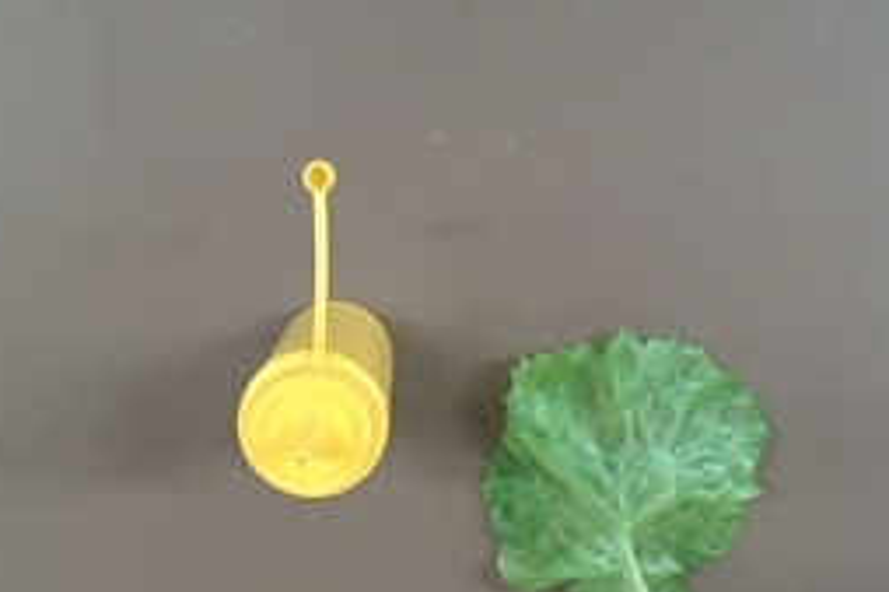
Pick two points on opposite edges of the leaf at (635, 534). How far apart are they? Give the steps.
Real size ≈ 10.1 cm
Edge pixels: (490, 513), (729, 549)
Size in the image = √((729 - 490)² + (549 - 513)²) = 242 px
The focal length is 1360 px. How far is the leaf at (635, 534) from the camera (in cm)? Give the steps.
Depth = focal length × real size / size in the image = 1360 × 10.1 / 242 = 56.8 cm
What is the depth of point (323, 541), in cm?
57.8
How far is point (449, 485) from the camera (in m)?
0.573
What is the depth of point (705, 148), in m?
0.546
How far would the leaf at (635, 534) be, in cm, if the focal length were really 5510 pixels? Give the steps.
Depth = focal length × real size / size in the image = 5510 × 10.1 / 242 = 230.0 cm
